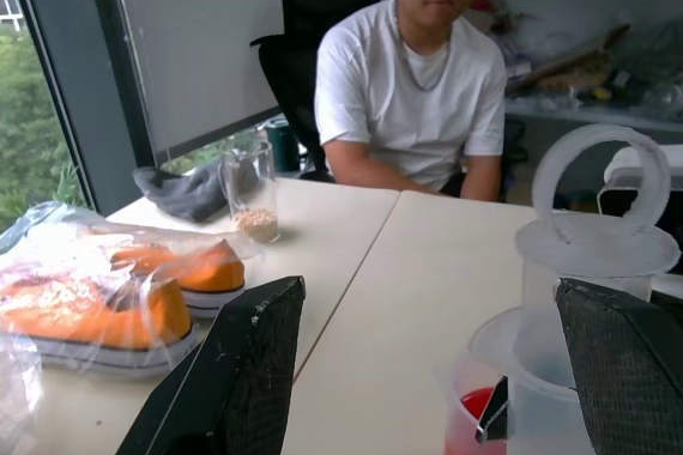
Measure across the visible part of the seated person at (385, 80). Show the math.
Real size ≈ 41.5 cm
Endpoints: (317, 78), (505, 86)
Size in the image = √((505 - 317)² + (86 - 78)²) = 188 px
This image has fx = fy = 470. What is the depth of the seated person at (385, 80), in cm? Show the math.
Distance from the camera = focal length × real size / size in the image = 470 × 41.5 / 188 = 103.8 cm
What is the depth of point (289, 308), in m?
0.093
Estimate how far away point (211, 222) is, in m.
0.638
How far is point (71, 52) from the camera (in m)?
0.938
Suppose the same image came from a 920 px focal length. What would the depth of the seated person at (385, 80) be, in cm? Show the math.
Distance from the camera = focal length × real size / size in the image = 920 × 41.5 / 188 = 203.1 cm
